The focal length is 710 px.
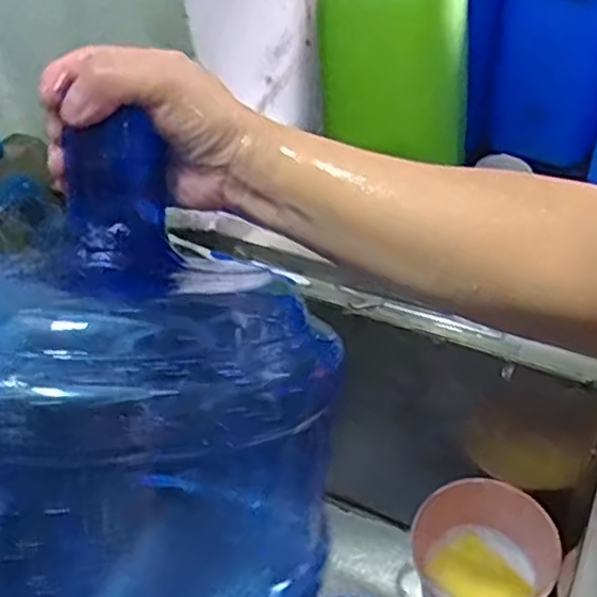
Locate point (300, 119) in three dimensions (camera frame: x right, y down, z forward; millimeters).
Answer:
(4, -214, 872)

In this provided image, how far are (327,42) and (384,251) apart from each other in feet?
2.151

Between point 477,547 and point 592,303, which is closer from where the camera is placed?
point 592,303

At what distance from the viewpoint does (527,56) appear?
103.3 centimetres

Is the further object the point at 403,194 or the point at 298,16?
the point at 298,16

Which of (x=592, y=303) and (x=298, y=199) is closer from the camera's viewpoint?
(x=592, y=303)

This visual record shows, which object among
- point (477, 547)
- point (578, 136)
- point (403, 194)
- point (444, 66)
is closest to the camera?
point (403, 194)

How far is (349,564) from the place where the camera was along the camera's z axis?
2.858 ft

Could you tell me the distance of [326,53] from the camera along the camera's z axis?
0.959m

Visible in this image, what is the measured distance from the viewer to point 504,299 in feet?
1.148

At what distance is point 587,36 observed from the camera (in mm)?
974

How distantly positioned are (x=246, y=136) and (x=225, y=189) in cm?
3.1

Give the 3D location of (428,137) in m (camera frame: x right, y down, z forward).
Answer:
(0.181, -0.221, 0.993)

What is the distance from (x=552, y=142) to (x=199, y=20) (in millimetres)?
677

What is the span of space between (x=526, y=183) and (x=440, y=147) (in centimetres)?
66.1

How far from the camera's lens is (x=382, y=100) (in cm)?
97.6

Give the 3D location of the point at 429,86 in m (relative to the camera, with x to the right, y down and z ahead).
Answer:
(0.174, -0.277, 0.949)

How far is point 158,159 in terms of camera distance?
1.280 ft

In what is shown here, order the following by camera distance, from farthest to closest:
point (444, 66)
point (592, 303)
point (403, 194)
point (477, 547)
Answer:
point (444, 66)
point (477, 547)
point (403, 194)
point (592, 303)

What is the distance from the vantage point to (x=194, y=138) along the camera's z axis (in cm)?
37.1

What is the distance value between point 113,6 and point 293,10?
0.220 metres

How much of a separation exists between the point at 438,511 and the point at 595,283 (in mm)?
533

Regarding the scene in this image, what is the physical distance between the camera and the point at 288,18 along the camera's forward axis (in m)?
0.811
